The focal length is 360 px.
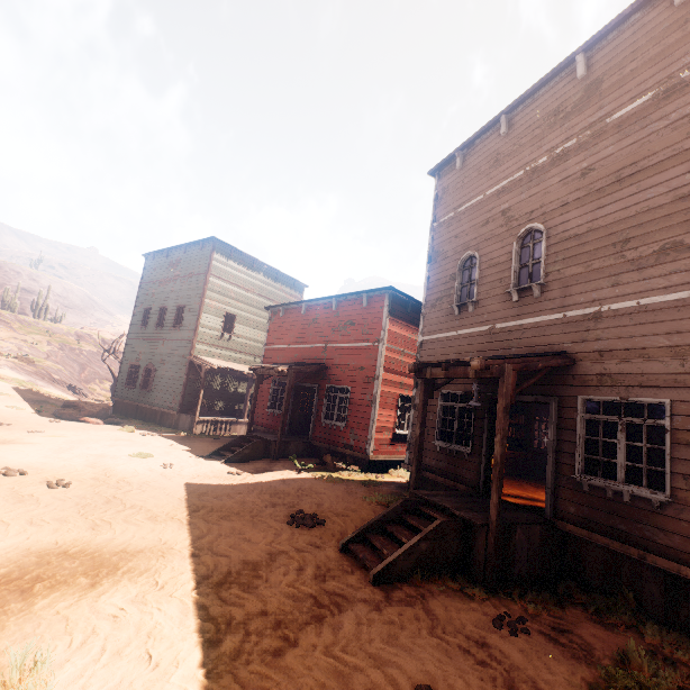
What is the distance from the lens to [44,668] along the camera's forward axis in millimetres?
3004

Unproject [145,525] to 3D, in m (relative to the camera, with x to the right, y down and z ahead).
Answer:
(-3.57, 3.23, 6.47)

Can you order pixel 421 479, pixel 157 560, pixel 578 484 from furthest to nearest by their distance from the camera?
pixel 421 479 → pixel 578 484 → pixel 157 560

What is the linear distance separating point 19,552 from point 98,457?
6469 mm

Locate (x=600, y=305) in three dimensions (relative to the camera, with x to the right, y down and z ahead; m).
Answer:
(4.86, -0.76, 6.78)

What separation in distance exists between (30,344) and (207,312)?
28522 millimetres

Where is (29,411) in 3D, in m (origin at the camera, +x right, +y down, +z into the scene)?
(-15.48, 3.29, 17.82)

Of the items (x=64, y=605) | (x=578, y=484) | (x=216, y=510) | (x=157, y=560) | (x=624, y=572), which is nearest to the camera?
(x=64, y=605)

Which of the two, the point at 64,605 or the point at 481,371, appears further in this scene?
the point at 481,371

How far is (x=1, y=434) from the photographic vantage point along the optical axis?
42.3 ft

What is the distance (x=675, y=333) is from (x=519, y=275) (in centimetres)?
361

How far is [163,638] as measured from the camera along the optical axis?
371 cm

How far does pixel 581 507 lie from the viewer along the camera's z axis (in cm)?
640

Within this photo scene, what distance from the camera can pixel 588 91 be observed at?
790 cm

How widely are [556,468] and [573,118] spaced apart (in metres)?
7.69

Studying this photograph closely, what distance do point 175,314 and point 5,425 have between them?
9.54 meters

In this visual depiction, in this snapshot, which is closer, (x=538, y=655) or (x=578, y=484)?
(x=538, y=655)

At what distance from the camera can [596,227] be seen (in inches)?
281

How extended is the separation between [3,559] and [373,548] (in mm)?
5500

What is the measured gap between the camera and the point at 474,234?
1036 cm

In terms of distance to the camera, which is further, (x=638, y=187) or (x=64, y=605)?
(x=638, y=187)

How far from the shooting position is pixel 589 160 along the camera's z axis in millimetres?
7565

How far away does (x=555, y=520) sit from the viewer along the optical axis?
6.66 meters
